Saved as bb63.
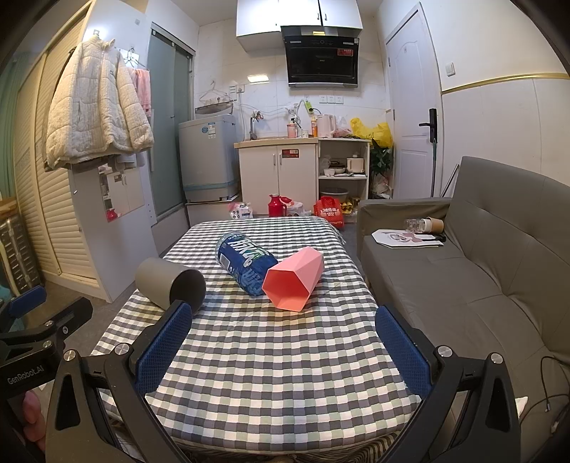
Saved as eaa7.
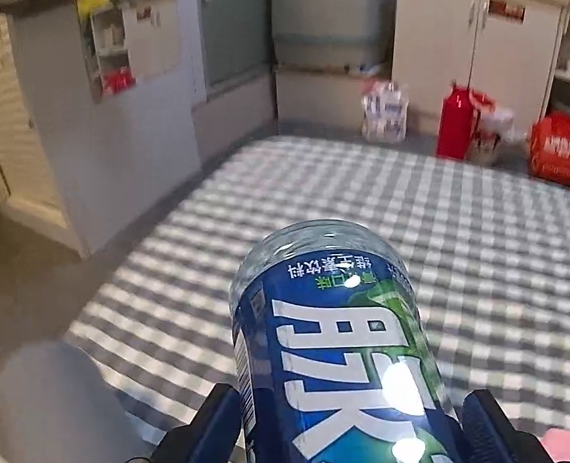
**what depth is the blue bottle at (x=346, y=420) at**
That's 8.4 cm.

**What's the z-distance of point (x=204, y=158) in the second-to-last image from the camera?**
Point (x=204, y=158) in the second-to-last image sits about 181.3 cm away.

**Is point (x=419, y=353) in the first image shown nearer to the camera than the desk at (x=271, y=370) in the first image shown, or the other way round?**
Closer: point (x=419, y=353) in the first image shown

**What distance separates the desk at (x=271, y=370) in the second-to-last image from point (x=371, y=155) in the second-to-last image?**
roughly 211.7 cm

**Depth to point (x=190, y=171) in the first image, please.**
That's 187.7 cm.

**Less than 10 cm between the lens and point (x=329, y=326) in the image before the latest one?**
no

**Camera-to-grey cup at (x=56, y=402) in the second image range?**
Roughly 12.5 cm from the viewpoint.

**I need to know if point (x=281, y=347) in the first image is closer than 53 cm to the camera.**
yes

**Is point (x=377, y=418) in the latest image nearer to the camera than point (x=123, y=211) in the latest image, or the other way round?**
Point (x=377, y=418) in the latest image is closer to the camera.

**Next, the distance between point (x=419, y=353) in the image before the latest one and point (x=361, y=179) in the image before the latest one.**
About 208.8 cm, straight-line.

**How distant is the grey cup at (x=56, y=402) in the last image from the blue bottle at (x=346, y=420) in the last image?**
I'd say 11.8 cm.

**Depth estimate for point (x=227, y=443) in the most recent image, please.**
Estimated at 9.5 cm.

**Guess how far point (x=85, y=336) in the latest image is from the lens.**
Depth: 23.7 cm.

